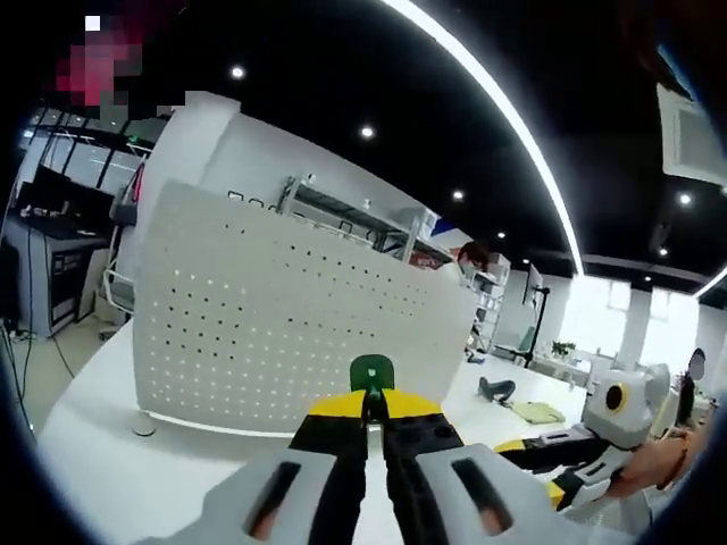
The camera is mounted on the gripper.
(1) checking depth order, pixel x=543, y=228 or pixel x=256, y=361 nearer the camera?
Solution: pixel x=256, y=361
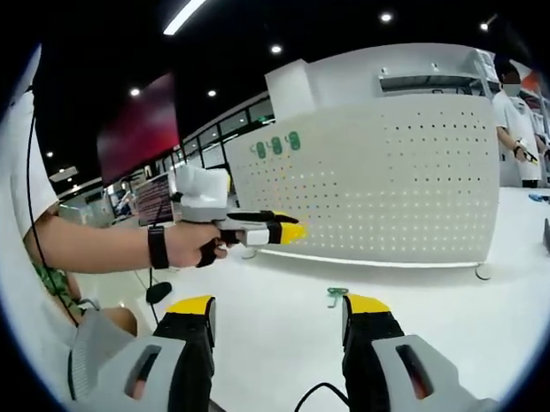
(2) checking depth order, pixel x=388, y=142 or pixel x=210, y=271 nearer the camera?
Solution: pixel x=388, y=142
